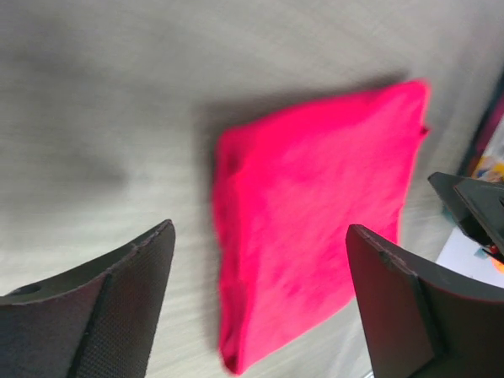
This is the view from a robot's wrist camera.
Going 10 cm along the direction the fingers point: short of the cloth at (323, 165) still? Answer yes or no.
no
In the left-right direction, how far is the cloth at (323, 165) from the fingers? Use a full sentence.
Taken left-right from the claw, the cloth at (323, 165) is located 3.8 cm right.
